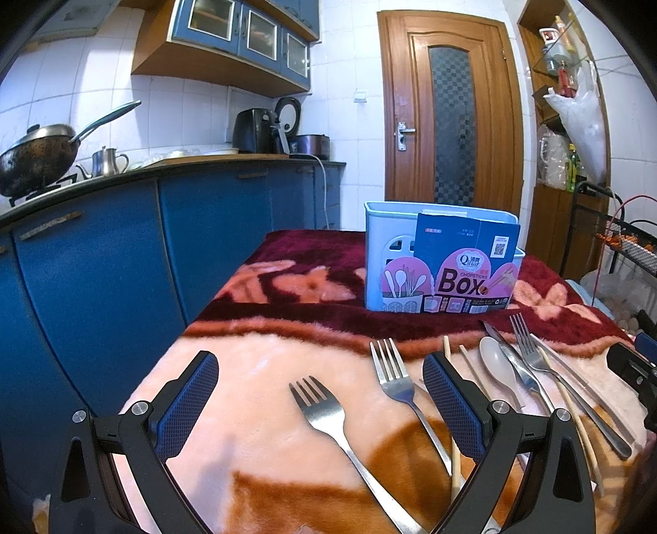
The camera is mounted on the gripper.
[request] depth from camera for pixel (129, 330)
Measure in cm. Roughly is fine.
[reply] Around 47cm.
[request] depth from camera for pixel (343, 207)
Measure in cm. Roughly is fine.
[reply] Around 162cm.
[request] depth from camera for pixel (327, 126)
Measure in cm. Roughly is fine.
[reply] Around 142cm.
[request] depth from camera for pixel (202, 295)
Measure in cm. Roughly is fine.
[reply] Around 69cm.
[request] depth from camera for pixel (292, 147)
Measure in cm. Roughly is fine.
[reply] Around 130cm.
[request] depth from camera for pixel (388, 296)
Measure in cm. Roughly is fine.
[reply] Around 25cm.
